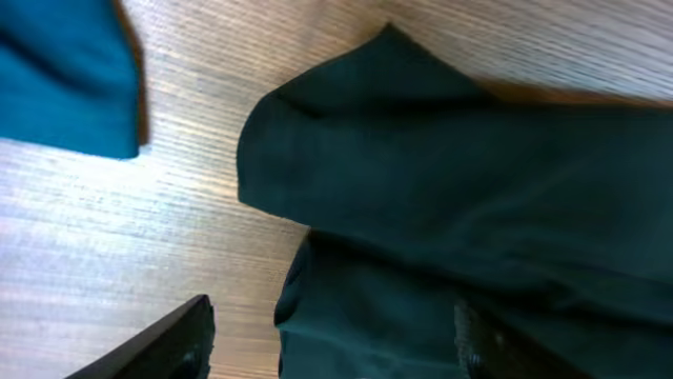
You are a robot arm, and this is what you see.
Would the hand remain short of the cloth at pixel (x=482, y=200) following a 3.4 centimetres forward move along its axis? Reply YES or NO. YES
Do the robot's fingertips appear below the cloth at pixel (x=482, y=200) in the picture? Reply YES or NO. YES
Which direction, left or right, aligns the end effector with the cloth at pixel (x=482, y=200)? right
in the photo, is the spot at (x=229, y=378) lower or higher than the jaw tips lower
